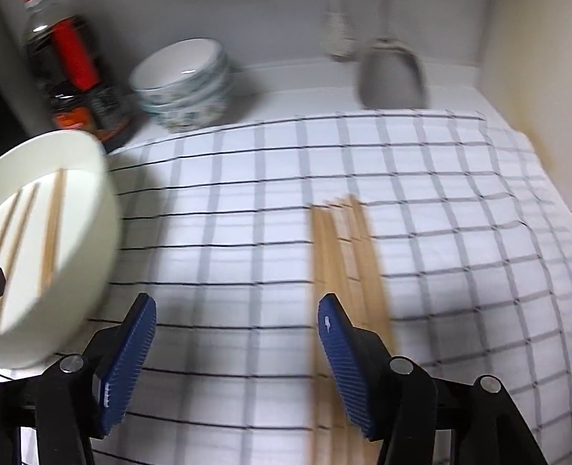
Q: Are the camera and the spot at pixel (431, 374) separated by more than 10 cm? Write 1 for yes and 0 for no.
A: 1
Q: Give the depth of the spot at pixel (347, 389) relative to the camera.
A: 8.3 cm from the camera.
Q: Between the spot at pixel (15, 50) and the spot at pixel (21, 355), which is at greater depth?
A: That's the spot at pixel (15, 50).
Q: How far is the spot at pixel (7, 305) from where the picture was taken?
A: About 23.0 cm.
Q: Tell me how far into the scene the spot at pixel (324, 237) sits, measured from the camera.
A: Roughly 28.5 cm.
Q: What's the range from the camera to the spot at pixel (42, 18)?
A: Around 23.8 cm.
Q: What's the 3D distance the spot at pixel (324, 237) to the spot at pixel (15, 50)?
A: I get 52.4 cm.
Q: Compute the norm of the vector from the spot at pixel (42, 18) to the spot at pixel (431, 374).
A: Best guess: 53.5 cm.
